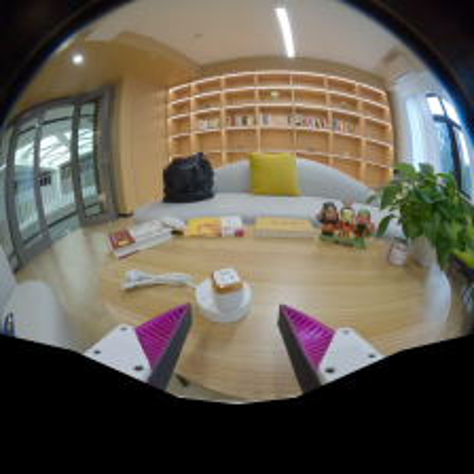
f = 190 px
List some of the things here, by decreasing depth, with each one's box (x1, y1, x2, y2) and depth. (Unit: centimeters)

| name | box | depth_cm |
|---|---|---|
| wooden bookshelf | [167, 70, 394, 186] | 212.9 |
| light gray sofa | [133, 159, 402, 239] | 140.3 |
| yellow pillow | [248, 152, 300, 197] | 137.1 |
| black backpack | [163, 152, 214, 203] | 114.1 |
| yellow book | [184, 216, 243, 237] | 65.6 |
| yellow book | [254, 218, 315, 237] | 60.9 |
| red and white book | [108, 220, 174, 258] | 55.3 |
| colorful figurine | [317, 201, 339, 237] | 54.0 |
| colorful figurine | [336, 201, 355, 239] | 51.9 |
| colorful figurine | [355, 209, 375, 248] | 48.8 |
| white coiled cable | [123, 269, 197, 290] | 35.4 |
| white round power strip | [197, 279, 252, 324] | 29.6 |

